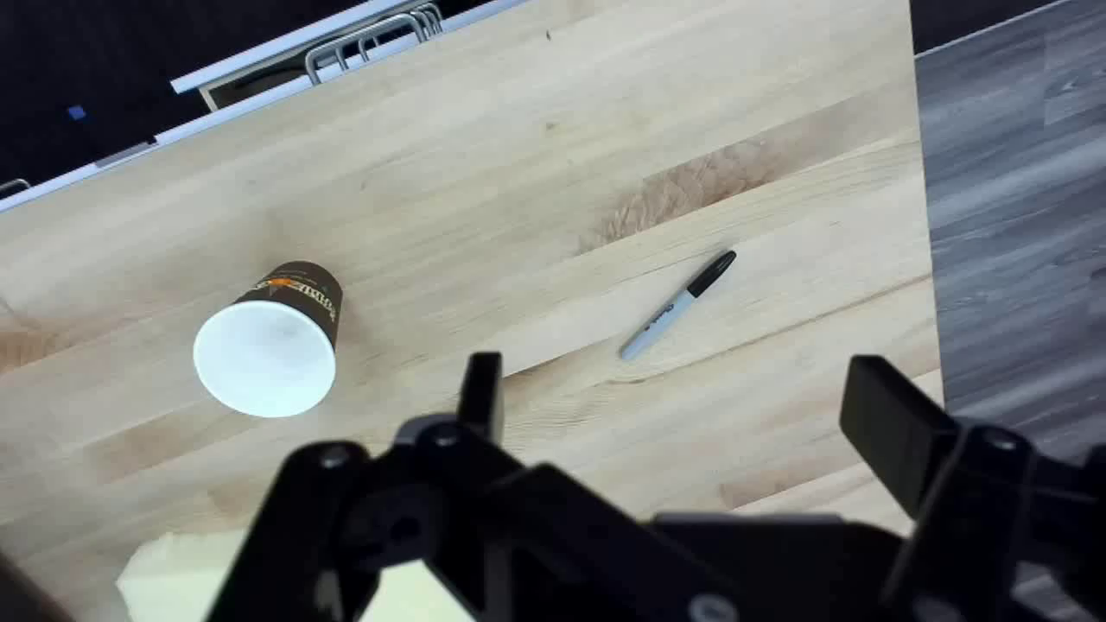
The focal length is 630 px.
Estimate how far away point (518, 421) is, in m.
0.600
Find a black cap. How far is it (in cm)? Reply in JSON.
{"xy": [720, 264], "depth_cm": 54.4}
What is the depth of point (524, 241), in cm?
52.3
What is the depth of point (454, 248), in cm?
51.9
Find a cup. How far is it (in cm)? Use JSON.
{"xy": [263, 348], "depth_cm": 42.4}
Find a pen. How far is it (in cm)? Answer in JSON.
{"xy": [677, 305], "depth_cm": 55.7}
